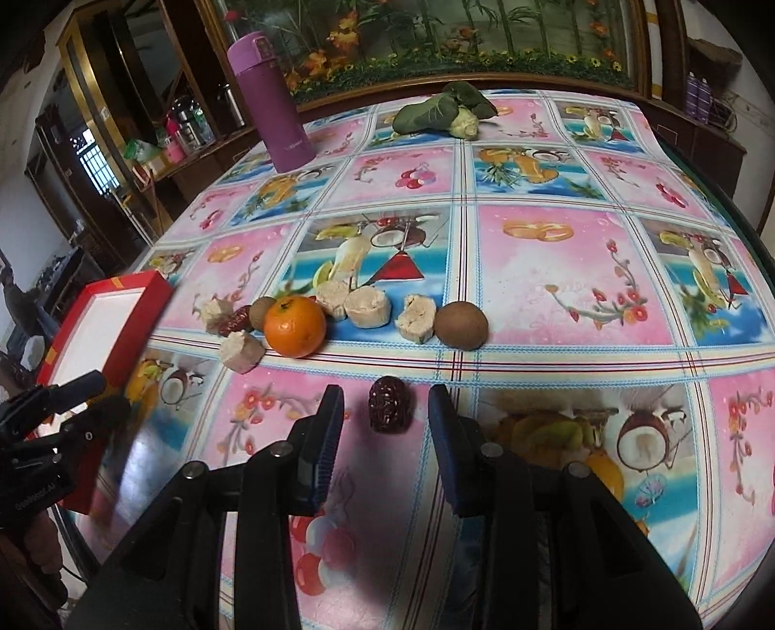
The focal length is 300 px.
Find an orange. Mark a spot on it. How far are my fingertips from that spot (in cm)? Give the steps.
Where the fingertips would meet: pixel (386, 402), depth ≈ 12.9 cm
Orange: pixel (294, 322), depth ≈ 14.9 cm
Ahead = object depth - fingertip depth = 14.9 - 12.9 = 2.0 cm
Right of the fingertips ≈ -4.7 cm
Down from the fingertips ≈ -3.5 cm
Straight-line distance = √(ahead² + right² + down²) = √(2.0² + (-4.7)² + (-3.5)²) = 6.2 cm
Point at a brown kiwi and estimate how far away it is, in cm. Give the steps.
Pixel: (461, 326)
Opposite edges: (434, 318), (488, 331)
Size in the image = √((488 - 434)² + (331 - 318)²) = 56 px
True size ≈ 2.7 cm
Distance = focal length · true size / size in the image = 300 · 2.7 / 56 = 14.5 cm
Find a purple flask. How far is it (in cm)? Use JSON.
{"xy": [251, 82], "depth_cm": 26.8}
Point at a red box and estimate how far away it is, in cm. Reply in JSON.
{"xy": [146, 291], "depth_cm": 22.2}
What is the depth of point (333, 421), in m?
0.098
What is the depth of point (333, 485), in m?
0.117
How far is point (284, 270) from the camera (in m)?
0.225
